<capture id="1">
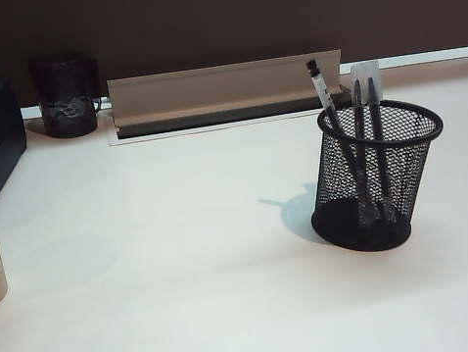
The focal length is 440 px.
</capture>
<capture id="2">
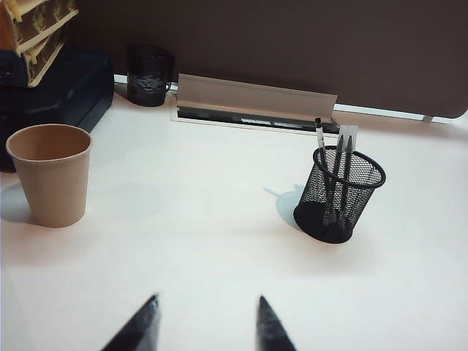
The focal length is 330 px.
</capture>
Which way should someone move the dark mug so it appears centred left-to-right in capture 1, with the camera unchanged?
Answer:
right
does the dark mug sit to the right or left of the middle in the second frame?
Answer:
left
